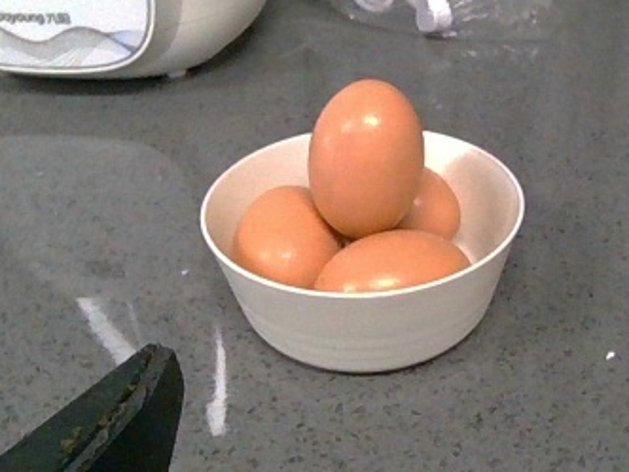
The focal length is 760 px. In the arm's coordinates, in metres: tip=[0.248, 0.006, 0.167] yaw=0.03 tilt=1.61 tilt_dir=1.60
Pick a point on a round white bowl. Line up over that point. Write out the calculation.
Round white bowl: at (357, 323)
Going straight down, the gripper lands: below the picture
Error right in the picture: about -0.028 m
Error up in the picture: about 0.114 m
Picture right, in the arm's axes = (cos(yaw), sin(yaw)) = (cos(0.03), sin(0.03)) = (1.000, 0.030)
Picture up, in the arm's axes = (-sin(yaw), cos(yaw)) = (-0.030, 1.000)
Move = error right * picture right + error up * picture up = -0.028 * (1.000, 0.030) + 0.114 * (-0.030, 1.000) = (-0.031, 0.113) m
New position = tip + move = (0.248, 0.006) + (-0.031, 0.113) = (0.217, 0.119) m
Distance to move = sqrt((-0.031)^2 + 0.113^2) = 0.117 m
Lined up before moving (within 0.02 m)? 0.117 >= 0.02, so no
